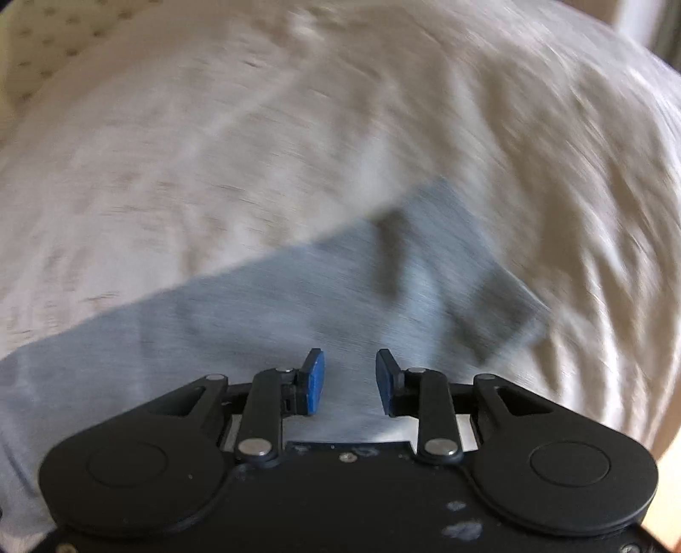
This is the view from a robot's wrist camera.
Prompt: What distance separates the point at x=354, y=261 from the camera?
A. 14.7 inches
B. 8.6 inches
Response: B. 8.6 inches

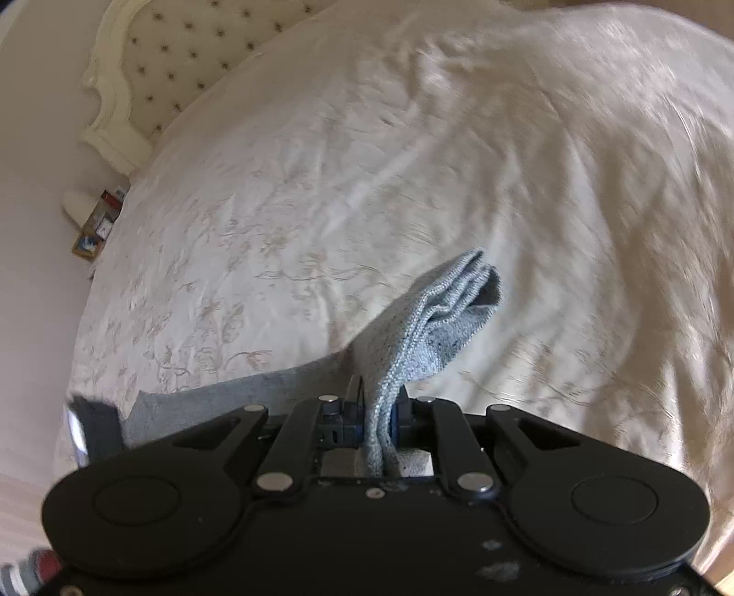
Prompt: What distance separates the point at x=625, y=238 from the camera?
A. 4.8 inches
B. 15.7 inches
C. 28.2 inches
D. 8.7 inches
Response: D. 8.7 inches

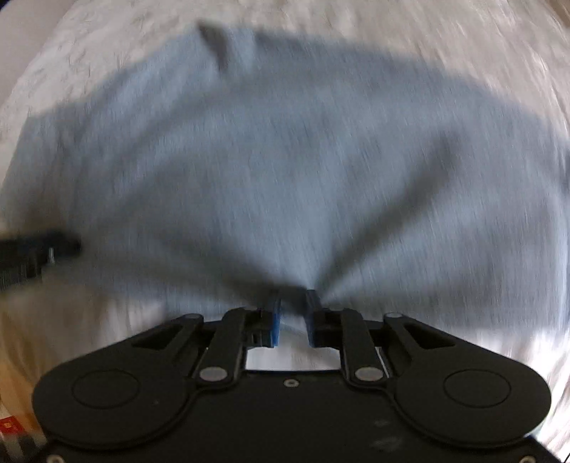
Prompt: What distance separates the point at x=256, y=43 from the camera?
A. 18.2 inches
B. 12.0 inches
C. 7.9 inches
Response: C. 7.9 inches

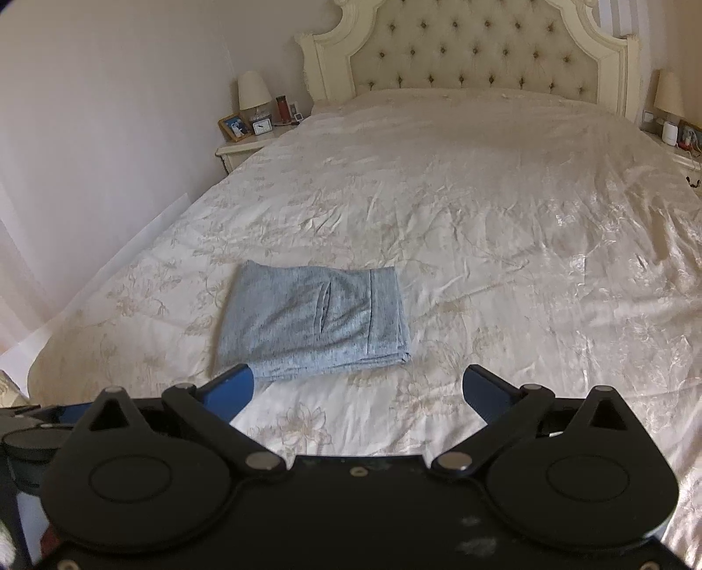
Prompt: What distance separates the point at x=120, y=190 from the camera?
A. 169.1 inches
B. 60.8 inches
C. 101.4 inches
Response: B. 60.8 inches

